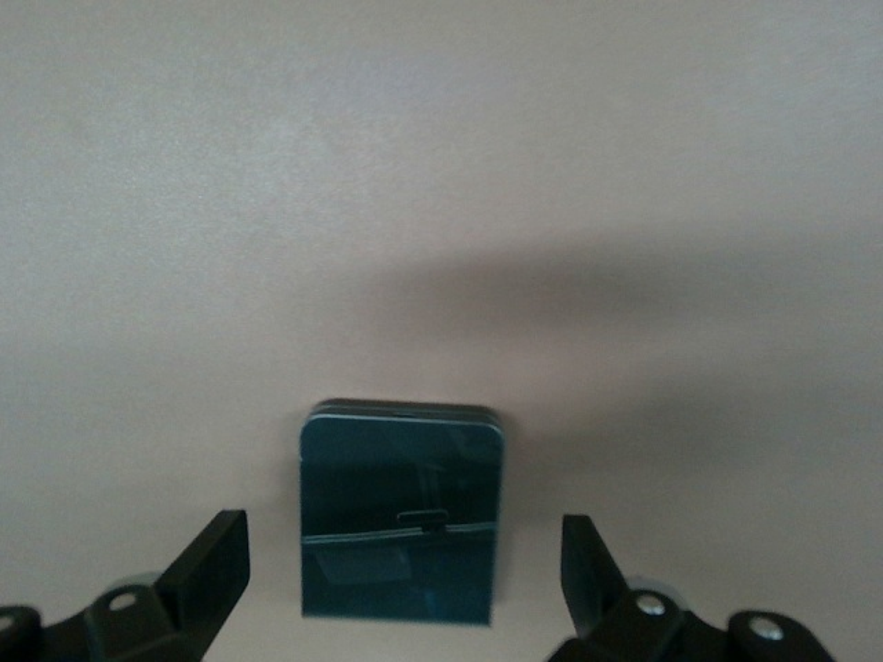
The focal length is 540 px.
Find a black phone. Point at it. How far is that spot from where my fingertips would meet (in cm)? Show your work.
Where the fingertips would meet: pixel (409, 527), depth: about 16.4 cm
Black phone: pixel (400, 531), depth: about 18.8 cm
Forward = object depth - fingertip depth = 18.8 - 16.4 = 2.4 cm
Right of the fingertips: about -0.5 cm
Down from the fingertips: about 1.0 cm
Distance = sqrt(forward^2 + right^2 + down^2) = sqrt(2.4^2 + (-0.5)^2 + 1.0^2) = 2.6 cm
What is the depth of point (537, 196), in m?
0.181
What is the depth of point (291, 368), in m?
0.193
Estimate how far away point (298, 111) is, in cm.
17.6
